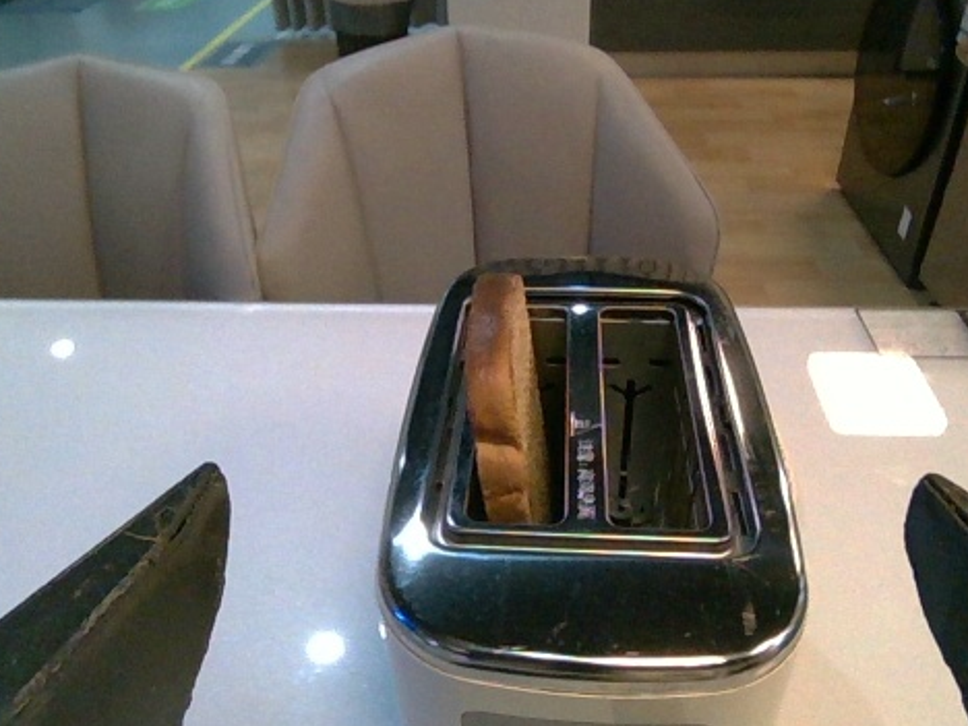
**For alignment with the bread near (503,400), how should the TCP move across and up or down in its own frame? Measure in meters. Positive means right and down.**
(-0.007, 0.113)

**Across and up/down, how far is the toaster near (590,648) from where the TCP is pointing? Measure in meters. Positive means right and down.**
(0.021, 0.151)

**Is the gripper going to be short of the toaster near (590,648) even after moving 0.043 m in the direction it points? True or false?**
True.

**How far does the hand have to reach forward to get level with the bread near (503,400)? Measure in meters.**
0.175

